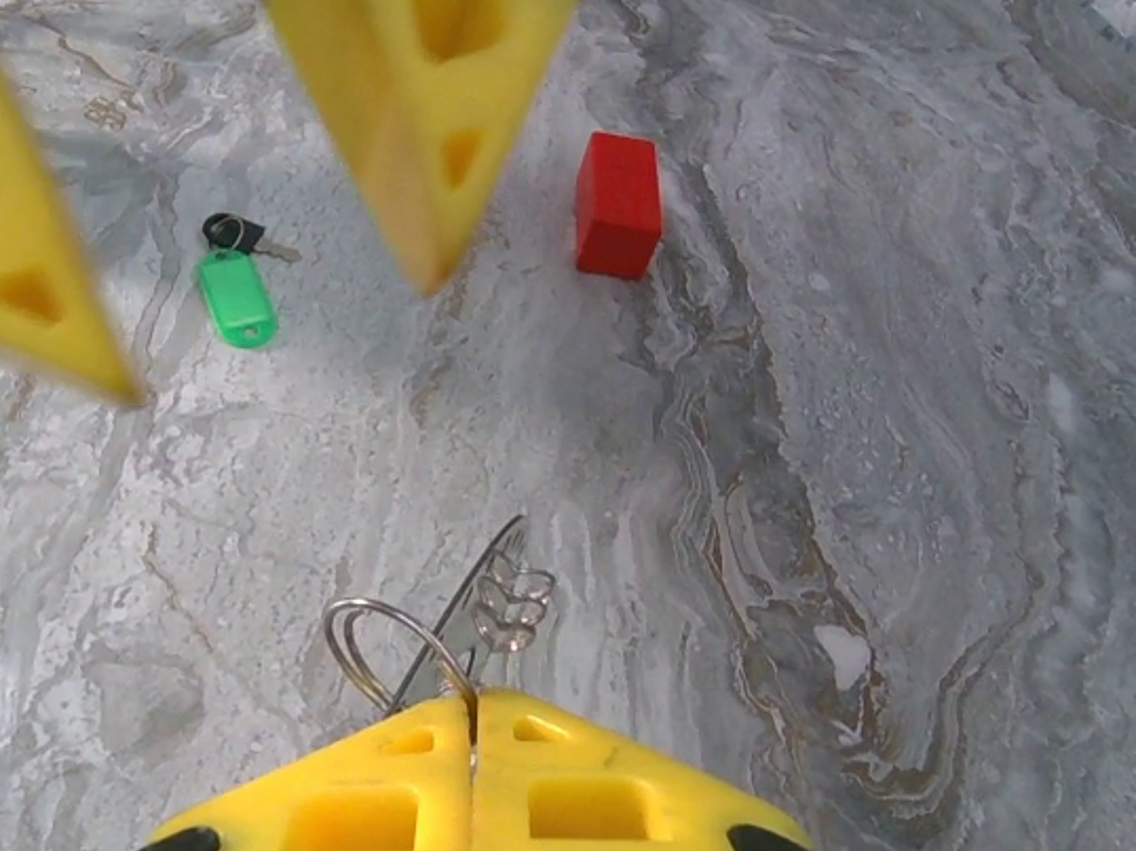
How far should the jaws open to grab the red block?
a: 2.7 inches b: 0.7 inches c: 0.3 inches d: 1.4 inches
d

